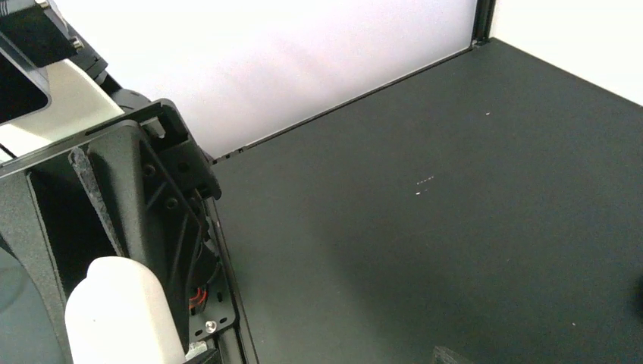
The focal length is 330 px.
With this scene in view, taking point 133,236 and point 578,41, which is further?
point 578,41

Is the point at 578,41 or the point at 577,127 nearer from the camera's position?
the point at 577,127

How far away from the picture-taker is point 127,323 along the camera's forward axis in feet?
0.34

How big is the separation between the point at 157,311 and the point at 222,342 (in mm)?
369

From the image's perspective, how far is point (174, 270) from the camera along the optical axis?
0.453 ft

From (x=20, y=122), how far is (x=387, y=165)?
49.4 centimetres

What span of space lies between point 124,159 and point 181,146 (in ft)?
0.11

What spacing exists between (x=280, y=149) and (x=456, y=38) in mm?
528

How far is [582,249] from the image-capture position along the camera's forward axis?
413mm

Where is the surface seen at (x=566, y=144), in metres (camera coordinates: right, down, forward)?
(0.399, -0.062, 0.522)

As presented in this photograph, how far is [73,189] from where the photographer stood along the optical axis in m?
0.15

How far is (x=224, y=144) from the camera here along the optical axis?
74.0 centimetres

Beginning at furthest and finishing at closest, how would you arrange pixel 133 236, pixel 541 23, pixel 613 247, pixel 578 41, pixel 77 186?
pixel 541 23 → pixel 578 41 → pixel 613 247 → pixel 77 186 → pixel 133 236

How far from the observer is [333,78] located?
2.438 ft

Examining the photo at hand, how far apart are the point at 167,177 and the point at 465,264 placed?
1.306ft

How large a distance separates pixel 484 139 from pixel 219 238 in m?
0.48

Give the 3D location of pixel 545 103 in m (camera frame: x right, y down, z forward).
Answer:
(0.413, -0.144, 0.589)

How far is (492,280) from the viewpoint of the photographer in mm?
411

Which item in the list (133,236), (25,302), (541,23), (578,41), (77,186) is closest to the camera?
(133,236)

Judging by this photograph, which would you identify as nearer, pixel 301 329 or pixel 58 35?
pixel 58 35

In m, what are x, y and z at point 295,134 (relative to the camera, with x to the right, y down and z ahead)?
(-0.046, -0.100, 0.675)

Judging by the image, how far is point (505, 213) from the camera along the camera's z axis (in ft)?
1.53

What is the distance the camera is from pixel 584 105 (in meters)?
0.57
